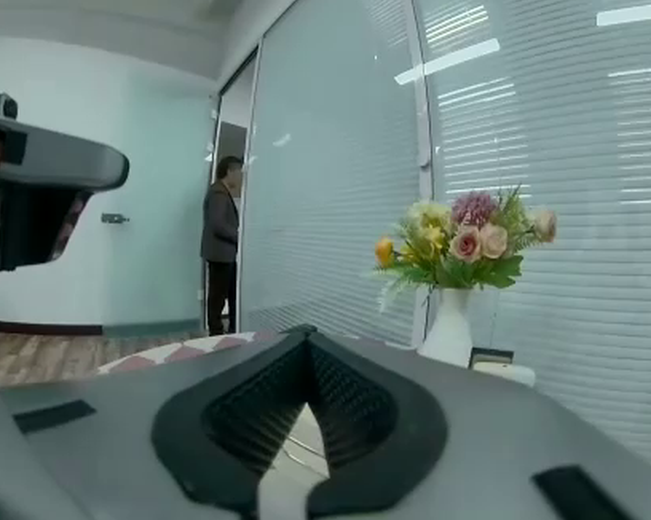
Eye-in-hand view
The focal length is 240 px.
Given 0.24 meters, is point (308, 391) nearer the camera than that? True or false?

true

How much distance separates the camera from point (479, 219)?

0.28 meters

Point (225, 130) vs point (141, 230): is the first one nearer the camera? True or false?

false

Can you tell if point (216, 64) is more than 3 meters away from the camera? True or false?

false

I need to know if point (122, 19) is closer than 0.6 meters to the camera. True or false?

false

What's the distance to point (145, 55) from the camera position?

1.38 meters

